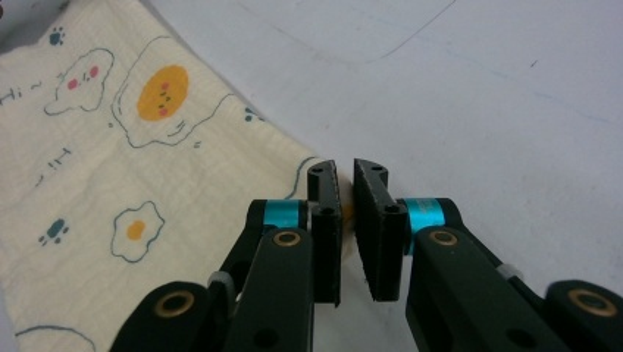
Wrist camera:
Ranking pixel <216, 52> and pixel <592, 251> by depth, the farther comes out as pixel <216, 52>.
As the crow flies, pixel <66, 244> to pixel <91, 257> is 2.3cm.
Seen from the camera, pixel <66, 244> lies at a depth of 16.7cm.
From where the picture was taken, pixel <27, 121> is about 22.7cm away.
